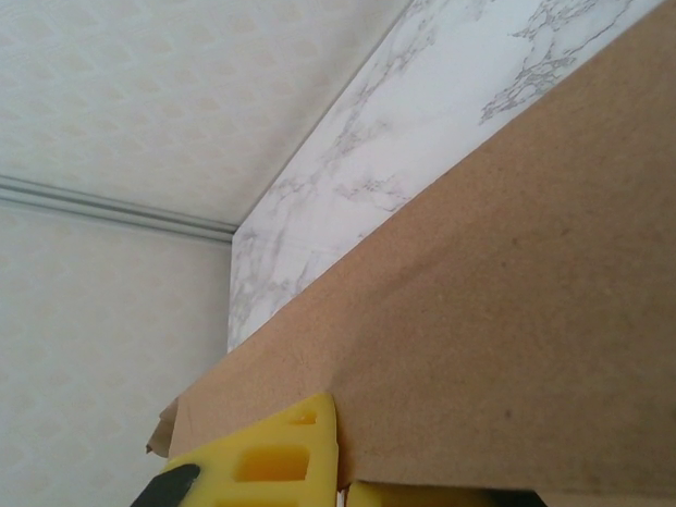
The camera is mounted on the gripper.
Estimate, in the real 3D scene, the distance from the spot at column 662, row 419 to the spot at column 296, row 187. Report lengths in centimetres. Tell me briefly. My estimate is 52.8 centimetres.
Work out which of the spot at column 82, row 417 and the spot at column 351, row 289 is closer to the camera. Tell me briefly. That's the spot at column 351, row 289.
Which object has the greater depth, the spot at column 58, row 178 or the spot at column 296, row 187? Tell me briefly. The spot at column 58, row 178.
